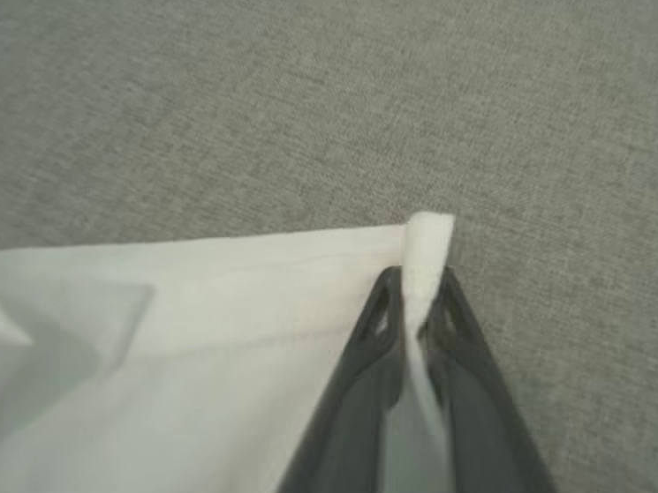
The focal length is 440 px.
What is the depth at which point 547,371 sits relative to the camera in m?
0.081

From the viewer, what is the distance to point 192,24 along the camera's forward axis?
0.413ft

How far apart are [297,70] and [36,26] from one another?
7.5cm

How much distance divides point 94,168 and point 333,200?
0.189ft

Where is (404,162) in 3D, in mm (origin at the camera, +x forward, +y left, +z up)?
(102, -18, 20)

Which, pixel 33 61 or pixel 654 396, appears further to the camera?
pixel 33 61

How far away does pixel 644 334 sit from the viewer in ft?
0.265

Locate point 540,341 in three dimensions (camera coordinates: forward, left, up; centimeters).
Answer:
(8.2, -4.2, -1.9)

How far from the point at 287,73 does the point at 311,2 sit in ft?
0.089

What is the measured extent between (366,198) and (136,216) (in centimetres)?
5.2

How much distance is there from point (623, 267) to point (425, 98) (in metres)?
0.062

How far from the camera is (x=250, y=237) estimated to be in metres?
0.100

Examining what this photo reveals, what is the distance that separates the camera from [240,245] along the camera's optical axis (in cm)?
10.0

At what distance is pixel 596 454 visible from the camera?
0.075 meters

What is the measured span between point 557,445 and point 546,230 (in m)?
0.044

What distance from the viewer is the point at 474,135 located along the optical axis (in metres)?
0.102

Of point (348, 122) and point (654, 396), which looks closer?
point (654, 396)

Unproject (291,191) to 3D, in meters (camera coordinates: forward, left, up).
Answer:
(0.102, 0.009, 0.013)

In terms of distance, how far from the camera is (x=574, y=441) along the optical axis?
76mm

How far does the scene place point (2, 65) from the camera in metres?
0.125
